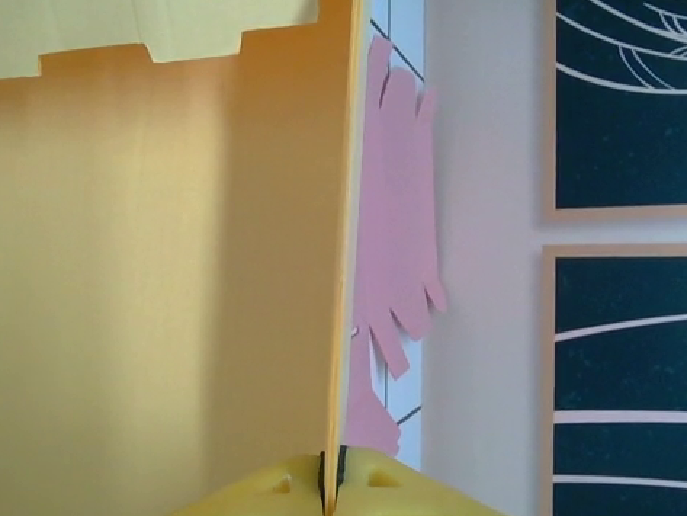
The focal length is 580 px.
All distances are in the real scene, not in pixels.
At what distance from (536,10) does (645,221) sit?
0.708ft

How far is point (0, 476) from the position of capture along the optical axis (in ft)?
0.423

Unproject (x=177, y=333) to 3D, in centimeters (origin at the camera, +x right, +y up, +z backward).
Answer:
(-3.9, -1.8, -13.1)

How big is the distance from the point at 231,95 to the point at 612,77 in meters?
0.475

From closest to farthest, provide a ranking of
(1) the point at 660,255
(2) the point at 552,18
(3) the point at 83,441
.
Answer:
(3) the point at 83,441
(1) the point at 660,255
(2) the point at 552,18

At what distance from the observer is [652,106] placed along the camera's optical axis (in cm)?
50.2

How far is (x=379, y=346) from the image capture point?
1.326 ft

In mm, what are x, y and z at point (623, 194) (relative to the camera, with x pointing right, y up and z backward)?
(242, 55, -508)

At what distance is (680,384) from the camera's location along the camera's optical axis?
0.484m

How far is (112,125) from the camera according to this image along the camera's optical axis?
13.8 cm

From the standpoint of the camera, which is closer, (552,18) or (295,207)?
(295,207)

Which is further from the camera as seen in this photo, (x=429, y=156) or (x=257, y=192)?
(x=429, y=156)

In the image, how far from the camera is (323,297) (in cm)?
13.0

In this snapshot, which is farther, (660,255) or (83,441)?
(660,255)

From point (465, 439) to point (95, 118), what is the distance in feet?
1.608

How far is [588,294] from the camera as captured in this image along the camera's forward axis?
20.24 inches

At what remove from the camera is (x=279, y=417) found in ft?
0.414

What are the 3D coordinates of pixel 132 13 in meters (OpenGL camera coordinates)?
(-0.041, 0.047, -0.109)

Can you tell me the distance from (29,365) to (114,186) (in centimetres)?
4.7

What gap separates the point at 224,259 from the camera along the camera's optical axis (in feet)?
0.437

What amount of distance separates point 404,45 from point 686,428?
1.291 ft

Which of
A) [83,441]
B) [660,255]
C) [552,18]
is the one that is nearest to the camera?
[83,441]

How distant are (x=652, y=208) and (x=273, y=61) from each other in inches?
18.04
